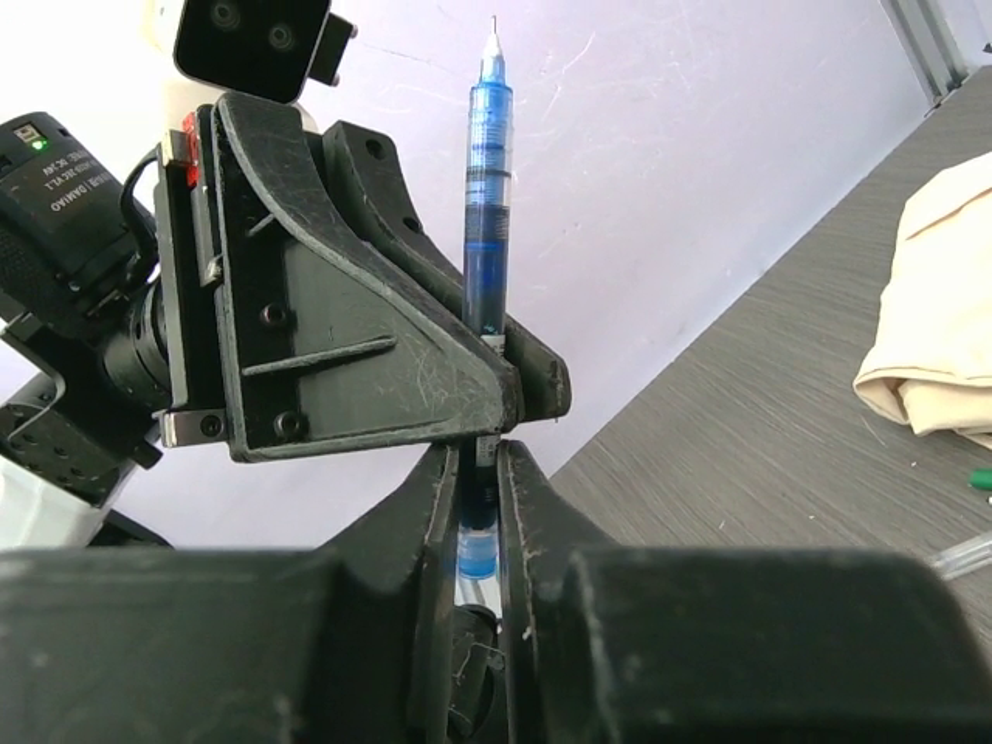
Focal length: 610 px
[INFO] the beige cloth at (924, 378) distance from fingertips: 35.5 cm
